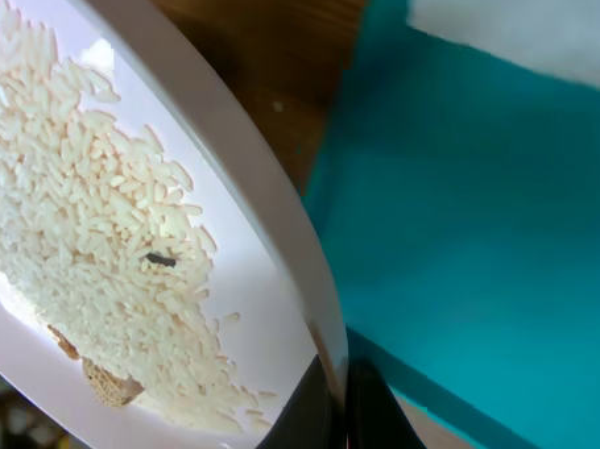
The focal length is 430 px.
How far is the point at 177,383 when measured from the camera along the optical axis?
0.463 feet

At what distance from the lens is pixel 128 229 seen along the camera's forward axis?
11.2 cm

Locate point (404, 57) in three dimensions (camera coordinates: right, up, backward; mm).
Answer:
(50, 81, -202)

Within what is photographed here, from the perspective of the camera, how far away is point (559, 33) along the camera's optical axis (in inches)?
6.22

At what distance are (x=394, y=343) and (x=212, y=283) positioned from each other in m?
0.181

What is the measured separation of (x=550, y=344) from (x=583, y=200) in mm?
81

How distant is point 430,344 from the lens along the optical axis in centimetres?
25.0

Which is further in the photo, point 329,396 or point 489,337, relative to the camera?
point 489,337

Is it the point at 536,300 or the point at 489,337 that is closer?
the point at 536,300

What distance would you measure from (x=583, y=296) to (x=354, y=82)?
0.157m

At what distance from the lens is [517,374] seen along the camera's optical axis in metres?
0.229

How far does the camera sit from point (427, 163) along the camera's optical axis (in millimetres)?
214

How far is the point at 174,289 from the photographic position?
4.67 inches

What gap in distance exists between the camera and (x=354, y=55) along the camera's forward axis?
0.710ft

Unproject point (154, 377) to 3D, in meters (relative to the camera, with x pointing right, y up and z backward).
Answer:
(-0.047, -0.050, -0.144)

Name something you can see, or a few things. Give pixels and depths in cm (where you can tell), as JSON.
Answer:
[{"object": "white napkin", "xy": [594, 38], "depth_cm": 15.1}, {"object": "large white plate", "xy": [187, 124]}]

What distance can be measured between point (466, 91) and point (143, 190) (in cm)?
15.4

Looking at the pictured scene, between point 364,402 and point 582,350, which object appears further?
point 582,350
